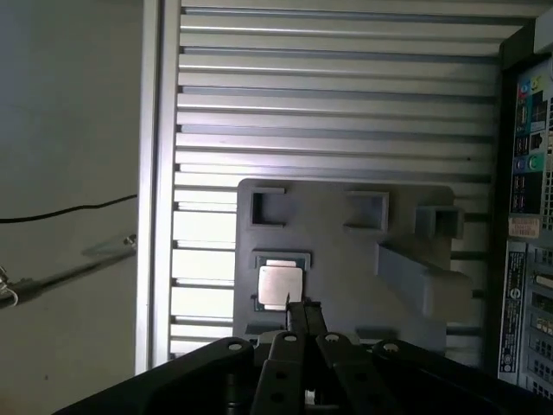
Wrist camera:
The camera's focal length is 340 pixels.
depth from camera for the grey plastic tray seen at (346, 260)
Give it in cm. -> roughly 34.5 cm
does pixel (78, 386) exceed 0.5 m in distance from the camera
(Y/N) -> Y
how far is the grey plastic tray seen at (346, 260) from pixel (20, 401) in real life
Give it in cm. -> roughly 150.7 cm
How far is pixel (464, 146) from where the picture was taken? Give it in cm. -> roughly 34.4 cm
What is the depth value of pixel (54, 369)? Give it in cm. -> roughly 123.3 cm
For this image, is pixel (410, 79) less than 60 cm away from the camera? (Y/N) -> Y
